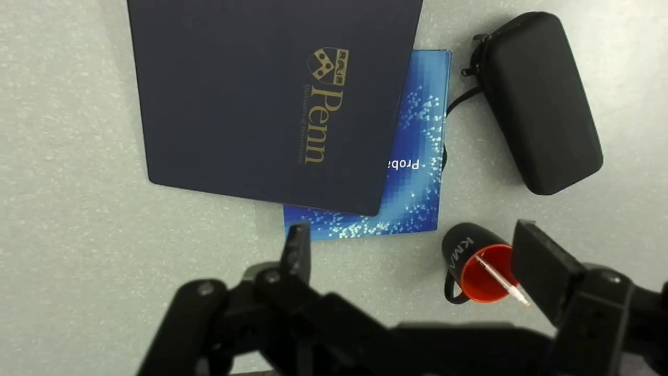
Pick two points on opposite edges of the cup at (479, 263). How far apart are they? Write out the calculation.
Physical size ≈ 10.6 cm
Edge pixels: (477, 225), (482, 302)
Size in the image = √((482 − 477)² + (302 − 225)²) = 77 px
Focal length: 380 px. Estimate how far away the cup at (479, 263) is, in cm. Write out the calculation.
Distance = focal length × physical size / size in the image = 380 × 10.6 / 77 = 52.3 cm
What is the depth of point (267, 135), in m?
0.442
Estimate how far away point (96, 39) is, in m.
0.429
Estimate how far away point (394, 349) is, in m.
0.078
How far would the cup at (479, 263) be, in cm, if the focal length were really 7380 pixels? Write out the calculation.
Distance = focal length × physical size / size in the image = 7380 × 10.6 / 77 = 1015.9 cm
